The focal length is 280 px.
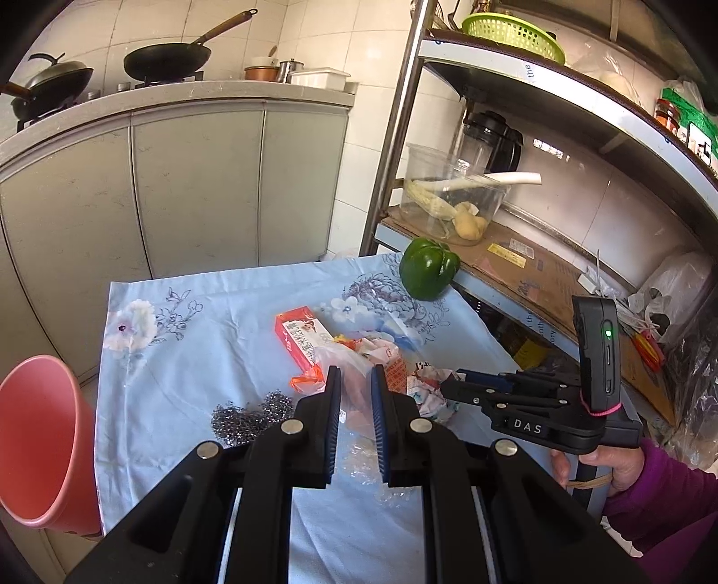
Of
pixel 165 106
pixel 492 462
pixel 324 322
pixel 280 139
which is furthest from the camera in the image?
pixel 280 139

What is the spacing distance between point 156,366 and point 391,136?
0.512 metres

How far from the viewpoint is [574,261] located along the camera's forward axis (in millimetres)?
623

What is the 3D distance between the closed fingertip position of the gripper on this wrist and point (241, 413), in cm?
12.1

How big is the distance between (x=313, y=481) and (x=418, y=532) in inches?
7.04

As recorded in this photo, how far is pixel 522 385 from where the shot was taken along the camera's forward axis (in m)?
0.215

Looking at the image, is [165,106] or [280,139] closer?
[165,106]

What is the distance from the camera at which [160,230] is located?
591 millimetres

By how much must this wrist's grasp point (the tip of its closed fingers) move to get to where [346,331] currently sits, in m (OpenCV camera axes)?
(-0.013, -0.003, 0.204)

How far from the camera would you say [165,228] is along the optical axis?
0.602 meters

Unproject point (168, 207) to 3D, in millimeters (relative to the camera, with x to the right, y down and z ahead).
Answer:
(-501, -260, 576)

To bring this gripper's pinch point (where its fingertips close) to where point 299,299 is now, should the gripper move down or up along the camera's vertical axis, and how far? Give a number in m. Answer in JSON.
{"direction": "up", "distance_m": 0.042}

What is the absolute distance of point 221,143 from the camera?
23.40 inches

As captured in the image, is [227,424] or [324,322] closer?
[227,424]

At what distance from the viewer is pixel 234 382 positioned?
0.813ft

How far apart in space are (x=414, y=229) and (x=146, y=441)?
1.721 feet

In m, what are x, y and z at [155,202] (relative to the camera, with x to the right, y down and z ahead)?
(-0.519, -0.265, 0.537)

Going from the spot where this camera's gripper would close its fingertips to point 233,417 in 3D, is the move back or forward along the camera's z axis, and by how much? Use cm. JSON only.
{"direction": "forward", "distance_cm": 5.5}

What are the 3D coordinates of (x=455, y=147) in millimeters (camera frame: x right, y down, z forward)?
(259, -416, 610)

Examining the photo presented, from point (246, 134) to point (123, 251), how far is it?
0.468 metres

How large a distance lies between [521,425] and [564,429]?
0.100 ft

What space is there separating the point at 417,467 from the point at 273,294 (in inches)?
12.43

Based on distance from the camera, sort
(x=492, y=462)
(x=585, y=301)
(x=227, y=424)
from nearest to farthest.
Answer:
(x=492, y=462) < (x=585, y=301) < (x=227, y=424)

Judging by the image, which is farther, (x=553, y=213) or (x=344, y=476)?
(x=553, y=213)

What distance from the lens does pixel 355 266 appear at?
1.387 ft

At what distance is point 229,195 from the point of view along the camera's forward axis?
720mm

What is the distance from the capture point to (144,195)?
19.67 inches
